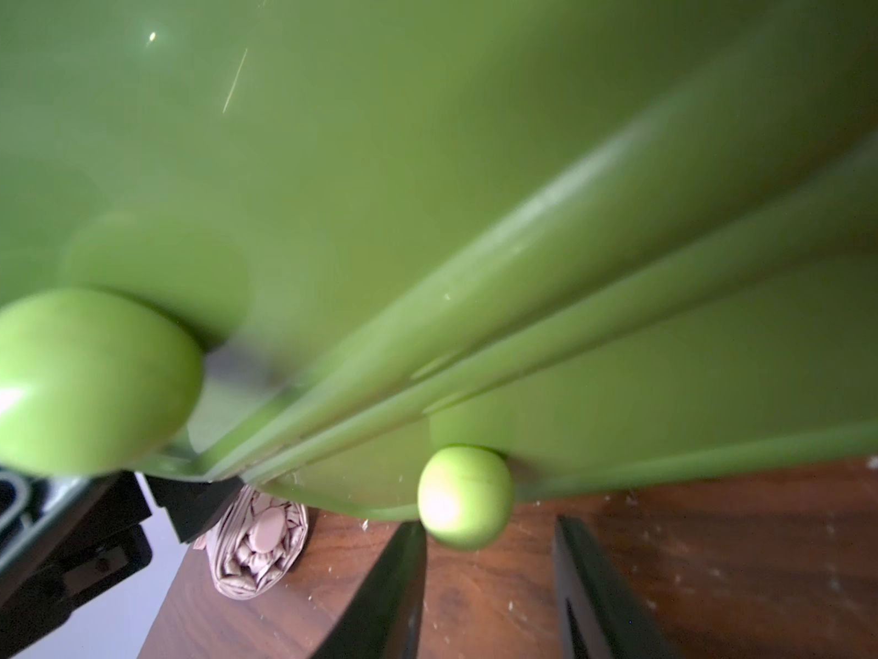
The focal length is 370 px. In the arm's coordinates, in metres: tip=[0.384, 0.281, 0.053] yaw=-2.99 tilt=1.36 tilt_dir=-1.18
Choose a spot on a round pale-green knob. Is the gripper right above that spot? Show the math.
Round pale-green knob: at (466, 481)
Where the gripper would land: (545, 565)
Error right in the picture ≈ 0.018 m (measured parallel to the ground, though from here the point appears left of the landing spot)
Error up in the picture ≈ 0.003 m
Picture right, in the arm's axes = (cos(yaw), sin(yaw)) = (cos(-2.99), sin(-2.99)) = (-0.989, -0.151)
Picture up, in the arm's axes = (-sin(yaw), cos(yaw)) = (0.151, -0.989)
Move = error right × picture right + error up × picture up = 0.018 × (-0.989, -0.151) + 0.003 × (0.151, -0.989) = (-0.017, -0.006) m
Goal = tip + move = (0.384, 0.281) + (-0.017, -0.006) = (0.367, 0.275) m
Length of the move = √((-0.017)² + (-0.006)²) = 0.018 m
Lined up (within 0.02 m)? 0.018 < 0.02, so yes
